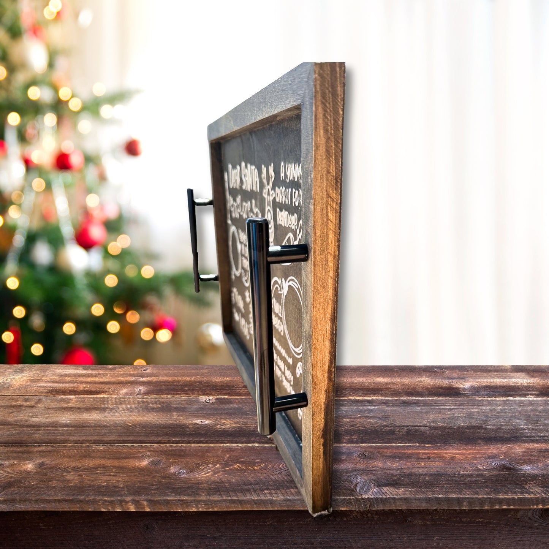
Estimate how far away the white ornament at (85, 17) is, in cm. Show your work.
Edge pixels: (85, 8), (85, 27)
Physical size ≈ 7.7 cm
Size in the image = 27 − 8 = 19 px
Focal length ≈ 550 px
Depth = focal length × physical size / size in the image = 550 × 7.7 / 19 = 222.9 cm
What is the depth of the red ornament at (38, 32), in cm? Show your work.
Edge pixels: (30, 27), (45, 37)
Physical size ≈ 6.2 cm
Size in the image = √((45 − 30)² + (37 − 27)²) = 18 px
Depth = focal length × physical size / size in the image = 550 × 6.2 / 18 = 189.4 cm
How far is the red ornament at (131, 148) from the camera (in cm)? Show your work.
Edge pixels: (134, 138), (134, 156)
Physical size ≈ 6.7 cm
Size in the image = 156 − 138 = 18 px
Depth = focal length × physical size / size in the image = 550 × 6.7 / 18 = 204.7 cm
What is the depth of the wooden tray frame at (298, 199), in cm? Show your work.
Edge pixels: (327, 62), (312, 514)
Physical size ≈ 35.4 cm
Size in the image = √((327 − 312)² + (514 − 62)²) = 452 px
Depth = focal length × physical size / size in the image = 550 × 35.4 / 452 = 43.1 cm
